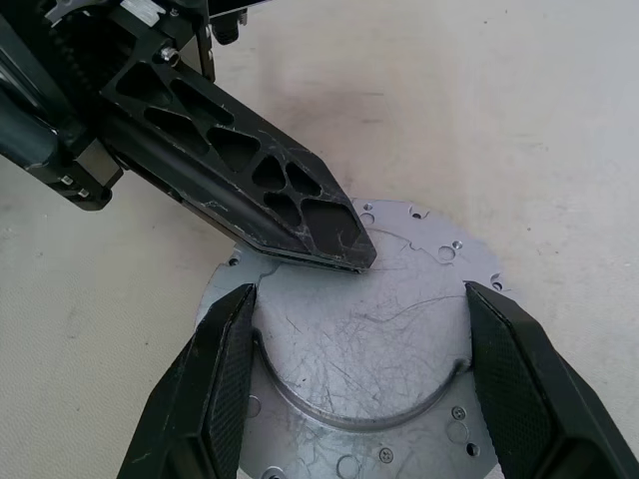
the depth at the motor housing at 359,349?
About 9 centimetres.
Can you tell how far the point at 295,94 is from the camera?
19 centimetres.
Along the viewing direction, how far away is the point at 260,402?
9 centimetres, roughly.
